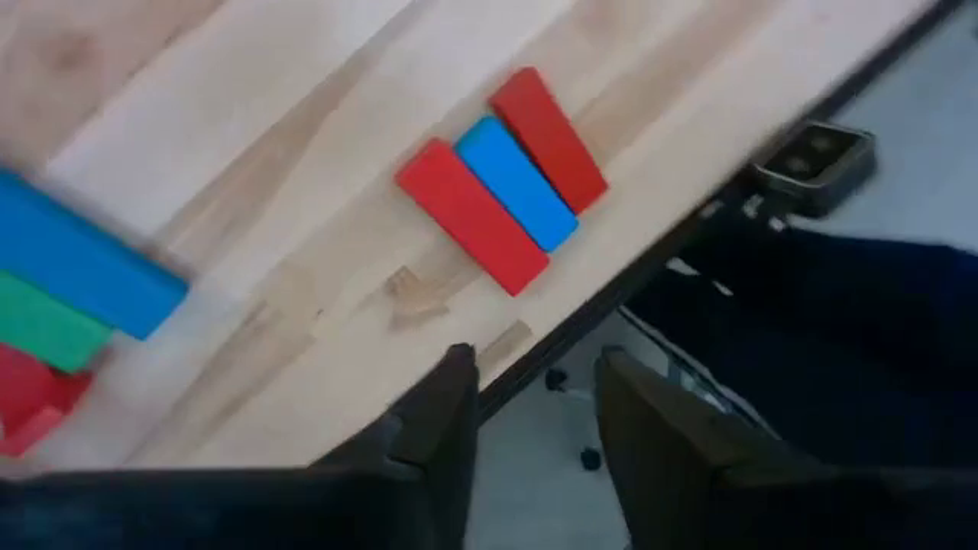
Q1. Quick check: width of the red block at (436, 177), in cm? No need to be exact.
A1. 3 centimetres.

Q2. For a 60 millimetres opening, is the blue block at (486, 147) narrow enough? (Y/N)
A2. Y.

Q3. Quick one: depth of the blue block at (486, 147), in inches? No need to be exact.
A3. 9 inches.

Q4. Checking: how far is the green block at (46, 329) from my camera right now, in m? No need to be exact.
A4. 0.21 metres.

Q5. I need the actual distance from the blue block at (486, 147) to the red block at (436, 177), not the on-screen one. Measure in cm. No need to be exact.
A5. 3 centimetres.

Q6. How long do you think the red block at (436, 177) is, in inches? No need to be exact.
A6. 3 inches.

